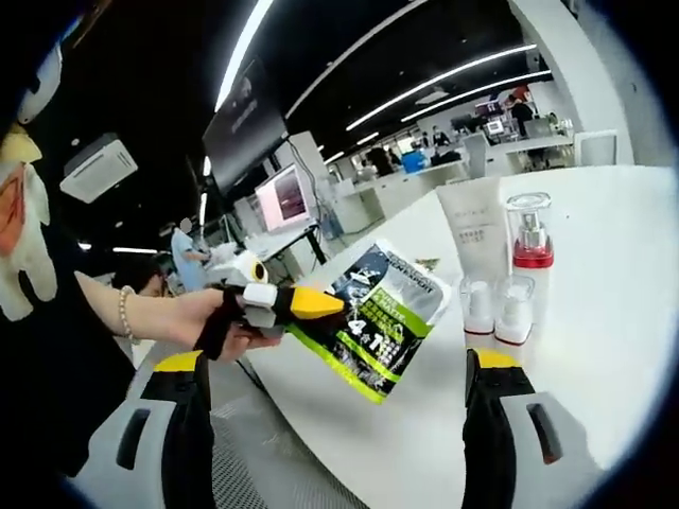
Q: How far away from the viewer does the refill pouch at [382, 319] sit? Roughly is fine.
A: 20 cm or so.
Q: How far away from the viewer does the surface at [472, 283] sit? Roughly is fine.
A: 15 cm or so.
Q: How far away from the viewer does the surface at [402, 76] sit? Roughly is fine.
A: 321 cm or so.
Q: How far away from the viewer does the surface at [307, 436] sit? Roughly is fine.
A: 20 cm or so.
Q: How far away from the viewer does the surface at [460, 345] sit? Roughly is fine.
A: 23 cm or so.
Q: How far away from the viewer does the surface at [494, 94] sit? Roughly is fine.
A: 311 cm or so.
